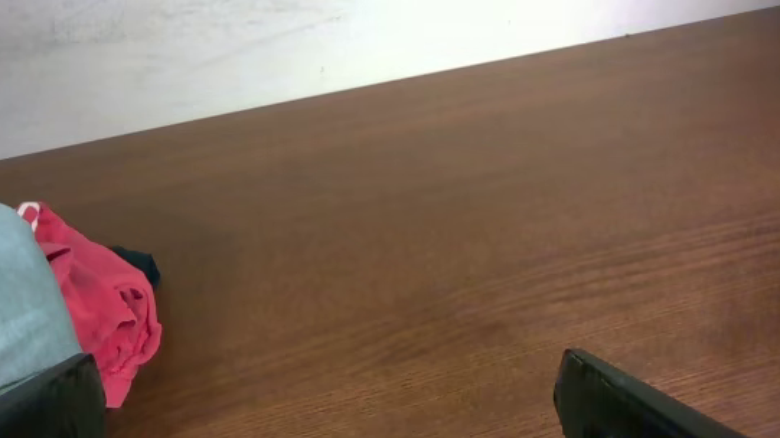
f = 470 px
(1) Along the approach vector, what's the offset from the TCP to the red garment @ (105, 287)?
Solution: Approximately 15.3 centimeters
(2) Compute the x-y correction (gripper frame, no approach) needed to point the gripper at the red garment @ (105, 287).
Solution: Left 13.2 centimeters, then down 8.7 centimeters
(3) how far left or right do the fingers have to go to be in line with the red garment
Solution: Left 13.2 centimeters
